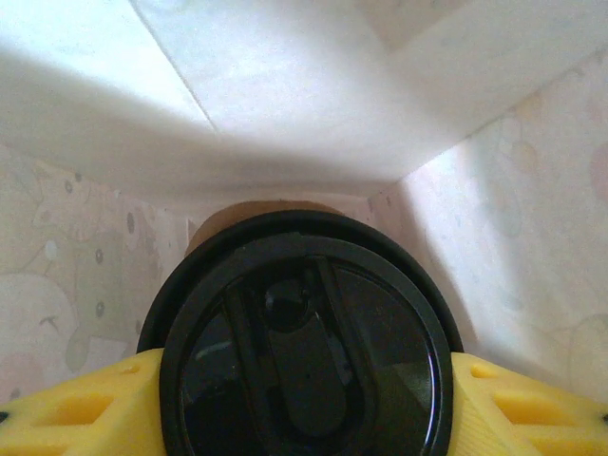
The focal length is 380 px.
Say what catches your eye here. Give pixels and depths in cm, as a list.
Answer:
- patterned paper bag [286,95]: 7.7 cm
- takeout coffee [304,343]: 8.7 cm

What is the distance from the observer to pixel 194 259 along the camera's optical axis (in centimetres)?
9.8

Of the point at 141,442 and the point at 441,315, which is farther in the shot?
the point at 441,315

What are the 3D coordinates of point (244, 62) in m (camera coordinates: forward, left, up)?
(0.067, 0.011, 0.030)

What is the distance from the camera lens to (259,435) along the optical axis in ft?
0.26

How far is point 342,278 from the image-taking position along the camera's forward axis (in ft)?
0.29

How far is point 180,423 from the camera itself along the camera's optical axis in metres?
0.08

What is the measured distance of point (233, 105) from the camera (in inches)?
3.19

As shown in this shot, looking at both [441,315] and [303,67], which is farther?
[441,315]

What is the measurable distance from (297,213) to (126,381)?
5.5cm

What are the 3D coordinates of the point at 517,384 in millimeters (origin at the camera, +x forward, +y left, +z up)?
(74, -42, -30)

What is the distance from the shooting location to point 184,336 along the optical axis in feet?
0.27

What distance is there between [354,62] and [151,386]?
3.01 inches

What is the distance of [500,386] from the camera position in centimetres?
7.3

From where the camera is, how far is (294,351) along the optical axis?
0.284 ft

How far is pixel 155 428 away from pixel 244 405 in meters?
0.02

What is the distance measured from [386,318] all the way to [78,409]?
0.07 metres
